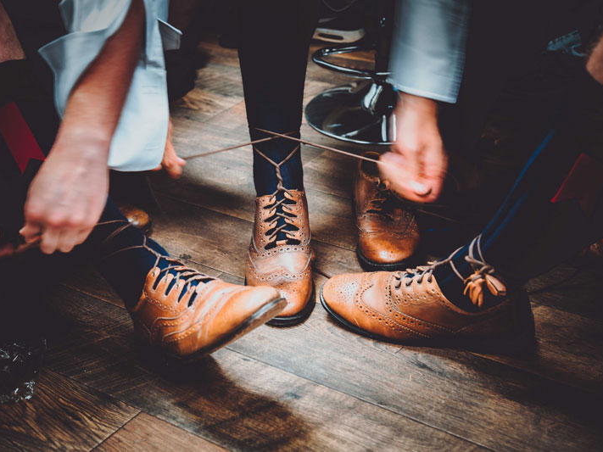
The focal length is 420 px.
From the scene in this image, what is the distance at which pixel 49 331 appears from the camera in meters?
0.79

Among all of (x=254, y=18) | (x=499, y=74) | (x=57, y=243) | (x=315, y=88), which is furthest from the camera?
(x=315, y=88)

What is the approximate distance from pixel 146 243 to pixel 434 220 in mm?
681

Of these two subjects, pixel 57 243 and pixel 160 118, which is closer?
pixel 57 243

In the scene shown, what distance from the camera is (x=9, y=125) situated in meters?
0.63

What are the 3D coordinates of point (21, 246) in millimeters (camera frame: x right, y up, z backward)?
(-387, -28, -583)

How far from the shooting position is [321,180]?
125 centimetres

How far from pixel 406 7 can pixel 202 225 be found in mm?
662

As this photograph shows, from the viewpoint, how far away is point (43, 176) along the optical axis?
0.49 metres

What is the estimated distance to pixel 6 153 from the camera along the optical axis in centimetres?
63

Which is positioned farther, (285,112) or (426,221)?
(426,221)

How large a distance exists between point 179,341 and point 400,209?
1.78 feet

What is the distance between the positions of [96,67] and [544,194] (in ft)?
2.04

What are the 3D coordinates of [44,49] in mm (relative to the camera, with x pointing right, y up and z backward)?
(-338, 232, -555)

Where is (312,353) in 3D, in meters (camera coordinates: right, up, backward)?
(0.02, -0.23, -0.76)

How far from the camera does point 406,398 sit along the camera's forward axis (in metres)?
0.69

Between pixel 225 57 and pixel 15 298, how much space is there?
64.9 inches

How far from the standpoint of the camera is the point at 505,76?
104 cm

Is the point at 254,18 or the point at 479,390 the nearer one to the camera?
the point at 479,390

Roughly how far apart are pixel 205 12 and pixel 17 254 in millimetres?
2002

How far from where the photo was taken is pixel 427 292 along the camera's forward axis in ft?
2.42

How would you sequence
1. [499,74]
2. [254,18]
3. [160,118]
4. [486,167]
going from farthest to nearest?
[486,167] > [499,74] > [254,18] > [160,118]

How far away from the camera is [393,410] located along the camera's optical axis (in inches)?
26.3
